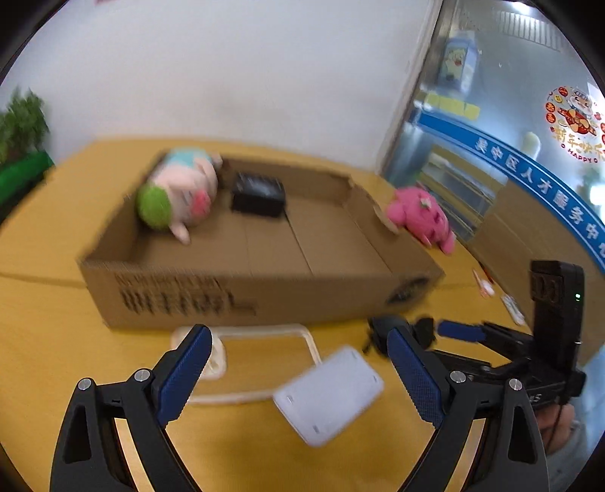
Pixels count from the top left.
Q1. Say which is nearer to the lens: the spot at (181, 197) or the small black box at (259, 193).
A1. The spot at (181, 197).

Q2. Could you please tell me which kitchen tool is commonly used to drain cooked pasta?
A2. A colander

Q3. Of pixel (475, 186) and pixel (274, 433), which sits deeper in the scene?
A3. Pixel (475, 186).

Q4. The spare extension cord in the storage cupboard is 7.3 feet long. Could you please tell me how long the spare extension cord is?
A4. 7.3 feet

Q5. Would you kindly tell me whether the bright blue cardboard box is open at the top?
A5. It's open, but it's brown, not blue.

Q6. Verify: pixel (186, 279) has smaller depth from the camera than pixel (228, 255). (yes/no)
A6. Yes.

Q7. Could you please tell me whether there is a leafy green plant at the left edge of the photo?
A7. Yes, there is.

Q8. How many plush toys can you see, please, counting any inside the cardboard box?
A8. There are two plush toys.

